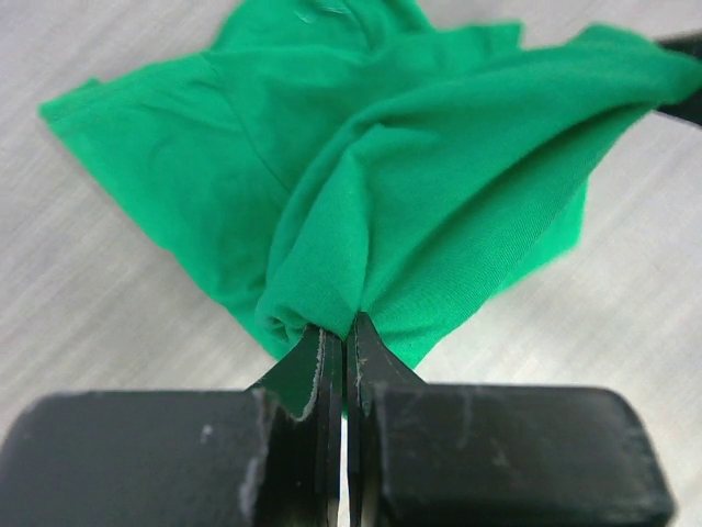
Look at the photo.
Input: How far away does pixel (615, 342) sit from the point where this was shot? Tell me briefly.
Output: 287 millimeters.
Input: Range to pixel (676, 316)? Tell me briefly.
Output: About 292 millimeters.
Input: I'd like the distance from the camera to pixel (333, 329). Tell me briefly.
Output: Approximately 119 millimeters.
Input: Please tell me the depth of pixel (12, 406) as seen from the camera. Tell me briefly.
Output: About 239 millimeters.
